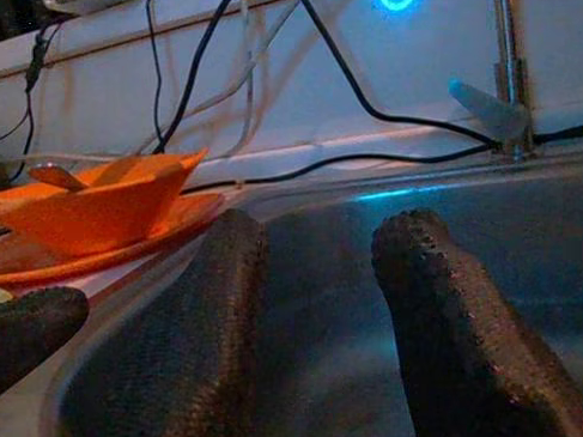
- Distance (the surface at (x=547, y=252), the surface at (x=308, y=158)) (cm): 26.1
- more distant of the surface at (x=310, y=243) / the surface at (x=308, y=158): surface at (x=308, y=158)
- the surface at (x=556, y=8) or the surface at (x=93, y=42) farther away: surface at (x=93, y=42)
